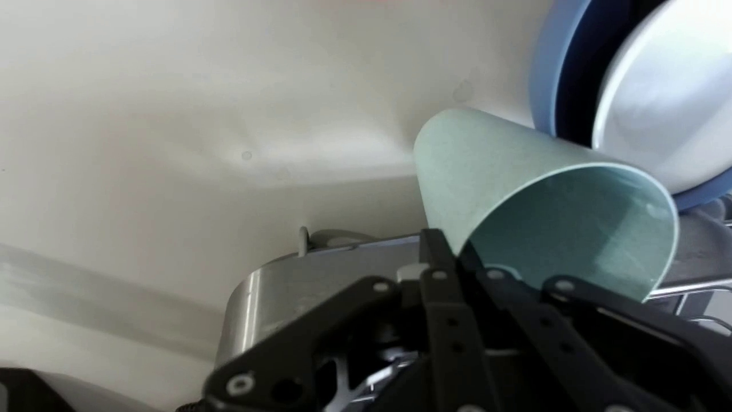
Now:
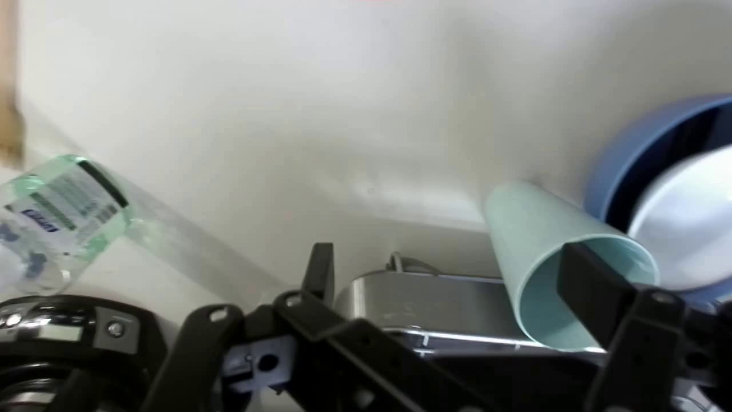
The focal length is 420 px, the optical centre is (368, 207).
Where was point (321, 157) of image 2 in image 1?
[161, 125]
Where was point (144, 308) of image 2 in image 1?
[18, 367]
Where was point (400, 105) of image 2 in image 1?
[241, 24]
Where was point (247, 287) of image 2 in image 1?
[142, 314]
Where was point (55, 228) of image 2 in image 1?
out of view
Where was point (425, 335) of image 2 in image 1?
hidden
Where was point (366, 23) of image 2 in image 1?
out of view
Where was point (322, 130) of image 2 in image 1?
[147, 87]
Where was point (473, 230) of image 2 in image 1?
[400, 175]
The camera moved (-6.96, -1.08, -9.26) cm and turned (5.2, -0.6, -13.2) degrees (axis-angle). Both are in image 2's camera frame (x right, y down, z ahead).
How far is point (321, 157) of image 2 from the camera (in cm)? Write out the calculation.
Same point in image 1: (161, 125)
Lens distortion: small
With the camera's turn undone = (161, 125) rotated by (-5.2, 0.6, 13.2) degrees = (189, 121)
Parallax in x = 189 - 321 = -132 px
Pixels from centre = 189 - 368 = -179 px
Depth = (focal length * move right - pixels from centre * move ahead) / parallax = (420 * (-6.96) - (-179) * (-9.26)) / (-132) = (-2923.2 - 1657.54) / (-132) = -4580.74 / (-132) = 34.7 cm
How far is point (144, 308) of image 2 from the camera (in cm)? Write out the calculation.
Same point in image 1: (18, 367)
Lens distortion: small
With the camera's turn undone = (18, 367) rotated by (-5.2, 0.6, 13.2) degrees = (-17, 323)
Parallax in x = -17 - 144 = -161 px
Pixels from centre = -17 - 368 = -385 px
Depth = (focal length * move right - pixels from centre * move ahead) / parallax = (420 * (-6.96) - (-385) * (-9.26)) / (-161) = (-2923.2 - 3565.1) / (-161) = -6488.3 / (-161) = 40.3 cm
